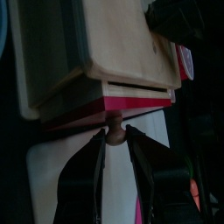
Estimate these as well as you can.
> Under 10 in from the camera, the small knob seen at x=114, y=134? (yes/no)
Yes.
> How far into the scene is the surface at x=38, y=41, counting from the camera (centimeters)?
The camera is 10.1 cm from the surface at x=38, y=41.
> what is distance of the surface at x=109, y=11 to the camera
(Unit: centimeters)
I'd estimate 8.4 cm.
